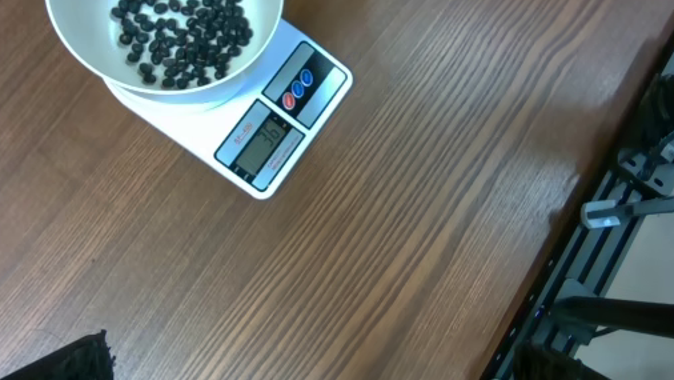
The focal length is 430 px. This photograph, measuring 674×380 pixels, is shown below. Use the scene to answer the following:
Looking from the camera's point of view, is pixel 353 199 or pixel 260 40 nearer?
pixel 260 40

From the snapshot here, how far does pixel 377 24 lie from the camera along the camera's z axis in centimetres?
44.7

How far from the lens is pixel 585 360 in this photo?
16.64 inches

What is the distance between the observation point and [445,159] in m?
0.434

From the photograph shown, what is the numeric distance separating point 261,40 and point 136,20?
0.109m

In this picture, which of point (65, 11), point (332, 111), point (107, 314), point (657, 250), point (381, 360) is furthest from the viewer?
point (657, 250)

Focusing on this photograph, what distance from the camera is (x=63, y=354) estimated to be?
77 mm

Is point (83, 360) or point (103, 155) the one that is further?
point (103, 155)

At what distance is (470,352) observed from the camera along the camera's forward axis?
405 millimetres

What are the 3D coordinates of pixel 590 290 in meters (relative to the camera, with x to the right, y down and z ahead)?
(0.237, 0.093, 0.405)

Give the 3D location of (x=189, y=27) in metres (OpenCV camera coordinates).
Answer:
(-0.126, -0.138, 0.369)

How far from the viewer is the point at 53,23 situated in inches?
11.32

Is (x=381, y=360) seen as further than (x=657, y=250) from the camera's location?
No

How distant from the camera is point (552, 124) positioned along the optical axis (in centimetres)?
46.1

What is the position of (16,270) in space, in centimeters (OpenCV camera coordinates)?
(-27.0, 6.7, 34.9)

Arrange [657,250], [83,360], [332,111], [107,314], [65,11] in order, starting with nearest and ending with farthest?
[83,360] → [65,11] → [107,314] → [332,111] → [657,250]

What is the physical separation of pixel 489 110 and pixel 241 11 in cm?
26.0

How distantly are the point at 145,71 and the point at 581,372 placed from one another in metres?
0.368

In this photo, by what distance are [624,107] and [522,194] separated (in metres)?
0.160

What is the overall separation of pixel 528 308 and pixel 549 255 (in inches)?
2.49

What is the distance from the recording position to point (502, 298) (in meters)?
0.420

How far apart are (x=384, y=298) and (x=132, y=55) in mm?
303

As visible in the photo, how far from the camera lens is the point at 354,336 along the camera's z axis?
38.9cm
